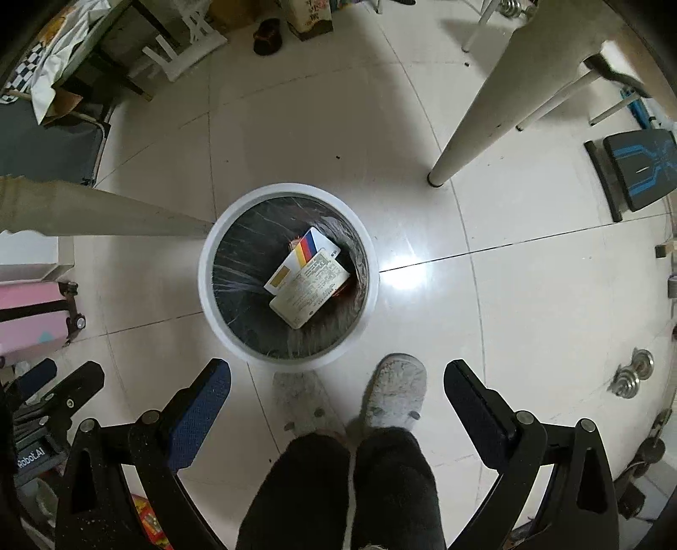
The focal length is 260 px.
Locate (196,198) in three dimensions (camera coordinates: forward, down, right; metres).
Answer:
(0.618, -0.250, -0.392)

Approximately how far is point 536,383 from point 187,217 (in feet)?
3.435

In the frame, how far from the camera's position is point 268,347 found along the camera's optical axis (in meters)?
0.388

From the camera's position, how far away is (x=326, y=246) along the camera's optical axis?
0.460m

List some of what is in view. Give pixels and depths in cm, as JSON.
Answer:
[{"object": "cream printed box", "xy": [311, 292], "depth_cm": 46.2}]

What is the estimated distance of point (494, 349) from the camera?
1.904 feet

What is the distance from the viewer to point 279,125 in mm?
588

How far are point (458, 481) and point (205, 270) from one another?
3.032 feet

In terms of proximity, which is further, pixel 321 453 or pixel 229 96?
pixel 229 96

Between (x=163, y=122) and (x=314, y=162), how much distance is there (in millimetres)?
619

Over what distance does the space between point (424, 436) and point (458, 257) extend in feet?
1.589

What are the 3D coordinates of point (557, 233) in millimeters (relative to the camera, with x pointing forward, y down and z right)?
(550, -159, 637)

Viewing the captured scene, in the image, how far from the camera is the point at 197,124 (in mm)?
611

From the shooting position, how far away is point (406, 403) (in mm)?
558

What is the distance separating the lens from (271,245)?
0.442 metres

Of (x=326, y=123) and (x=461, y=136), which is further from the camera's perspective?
(x=326, y=123)

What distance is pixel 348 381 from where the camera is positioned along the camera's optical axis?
0.609 metres
